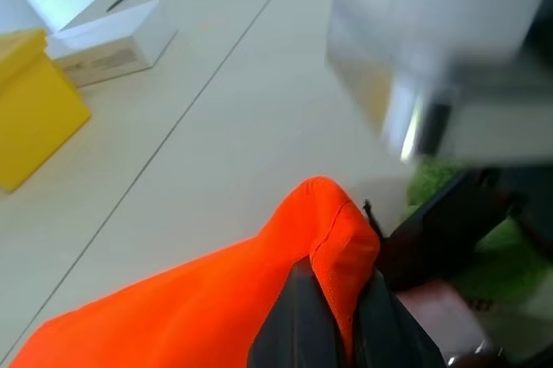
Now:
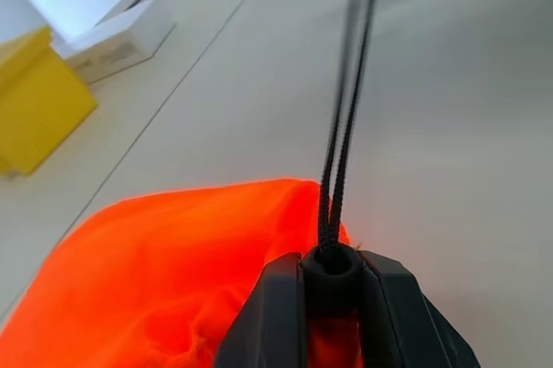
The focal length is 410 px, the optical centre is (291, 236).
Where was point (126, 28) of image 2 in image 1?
[127, 34]
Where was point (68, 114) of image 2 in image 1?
[59, 125]
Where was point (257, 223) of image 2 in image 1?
hidden
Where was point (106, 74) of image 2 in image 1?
[100, 79]
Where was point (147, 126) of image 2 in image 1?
[152, 151]
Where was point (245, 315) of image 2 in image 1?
on the gripper
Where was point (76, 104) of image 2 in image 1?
[69, 114]
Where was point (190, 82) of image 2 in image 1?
[200, 106]
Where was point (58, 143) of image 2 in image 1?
[46, 156]
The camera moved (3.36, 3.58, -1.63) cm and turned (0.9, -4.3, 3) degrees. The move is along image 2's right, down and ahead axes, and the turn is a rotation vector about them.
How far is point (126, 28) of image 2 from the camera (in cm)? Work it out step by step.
Match in image 1: (127, 34)
Lens distortion: small
Without the rotation = (127, 34) rotated by (-0.9, 4.3, -3) degrees = (153, 55)
Shift in x = 153 − 126 = 27 px
Pixels from centre = 153 − 291 = -138 px
Depth = (focal length × move right − pixels from centre × move ahead) / shift = (410 × 3.36 − (-138) × (-1.63)) / 27 = (1377.6 − 224.94) / 27 = 1152.66 / 27 = 42.7 cm
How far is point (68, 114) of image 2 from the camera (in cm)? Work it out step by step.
Match in image 1: (59, 125)
Lens distortion: small
Without the rotation = (59, 125) rotated by (-0.9, 4.3, -3) degrees = (94, 147)
Shift in y = 147 − 114 = 33 px
Pixels from centre = 147 − 236 = -89 px
Depth = (focal length × move down − pixels from centre × move ahead) / shift = (410 × 3.58 − (-89) × (-1.63)) / 33 = (1467.8 − 145.07) / 33 = 1322.73 / 33 = 40.1 cm
